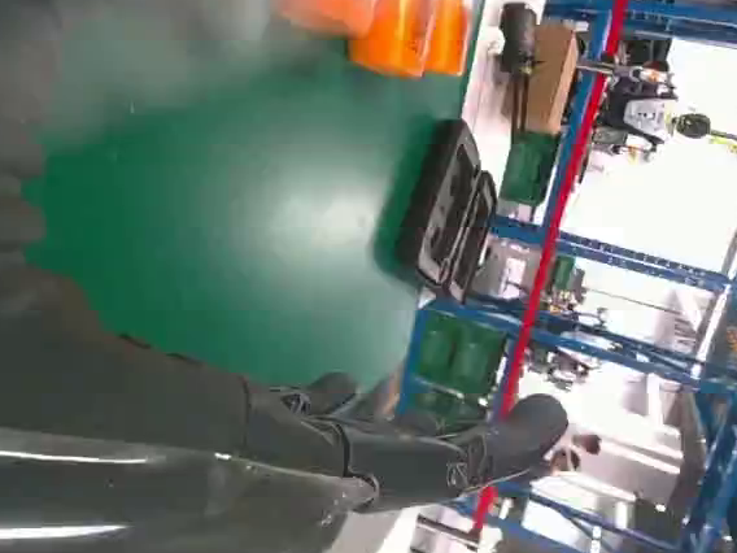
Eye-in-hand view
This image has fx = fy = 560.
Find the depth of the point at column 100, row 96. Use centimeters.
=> Approximately 34.1 centimeters.
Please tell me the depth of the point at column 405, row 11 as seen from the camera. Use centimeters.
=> Approximately 52.3 centimeters.
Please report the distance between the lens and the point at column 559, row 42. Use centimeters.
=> Approximately 117.2 centimeters.
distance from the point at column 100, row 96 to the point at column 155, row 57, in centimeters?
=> Approximately 4.7 centimeters.
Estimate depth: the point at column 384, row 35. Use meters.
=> Approximately 0.531 meters.
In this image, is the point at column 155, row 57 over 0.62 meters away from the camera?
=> No.
